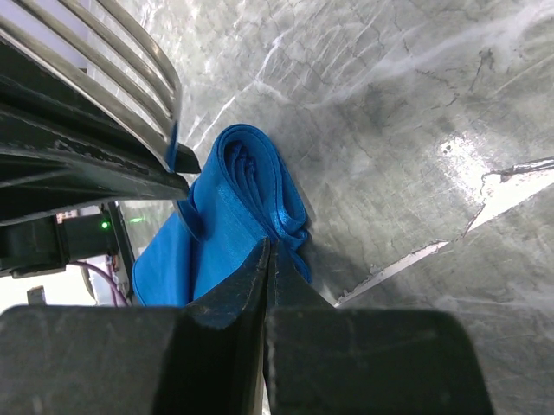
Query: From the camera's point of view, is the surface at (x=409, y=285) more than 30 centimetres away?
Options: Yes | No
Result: No
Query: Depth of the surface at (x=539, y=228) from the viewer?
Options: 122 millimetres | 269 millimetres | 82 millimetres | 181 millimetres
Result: 82 millimetres
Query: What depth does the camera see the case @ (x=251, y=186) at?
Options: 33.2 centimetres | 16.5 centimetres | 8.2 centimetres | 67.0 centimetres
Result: 16.5 centimetres
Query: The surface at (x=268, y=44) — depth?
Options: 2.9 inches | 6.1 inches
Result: 6.1 inches
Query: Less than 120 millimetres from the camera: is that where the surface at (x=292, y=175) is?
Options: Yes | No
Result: No
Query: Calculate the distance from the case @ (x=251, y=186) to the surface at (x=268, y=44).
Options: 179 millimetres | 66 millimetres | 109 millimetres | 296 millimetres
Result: 66 millimetres
